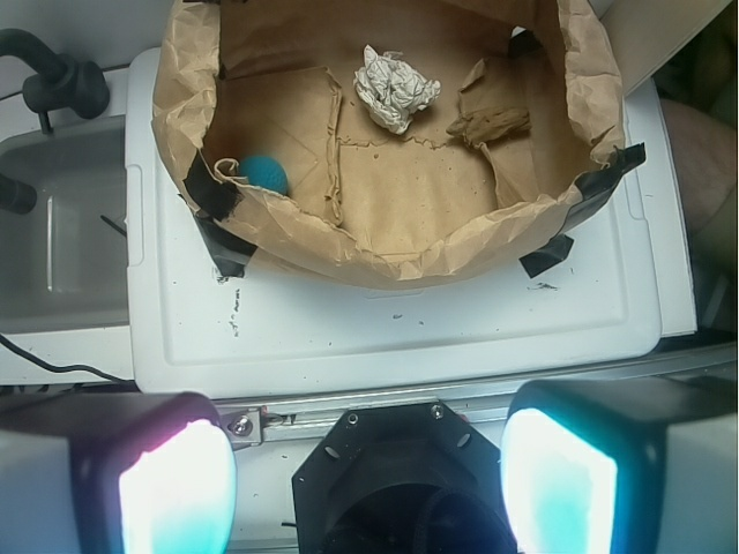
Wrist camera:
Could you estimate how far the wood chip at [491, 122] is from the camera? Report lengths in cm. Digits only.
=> 27.7
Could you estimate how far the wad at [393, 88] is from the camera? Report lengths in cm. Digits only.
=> 27.4
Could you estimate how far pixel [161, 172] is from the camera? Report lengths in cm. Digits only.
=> 30.6
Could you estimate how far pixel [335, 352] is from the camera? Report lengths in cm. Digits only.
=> 28.8
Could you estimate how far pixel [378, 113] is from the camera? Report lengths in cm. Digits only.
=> 27.4
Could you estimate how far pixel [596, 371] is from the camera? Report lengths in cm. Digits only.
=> 28.1
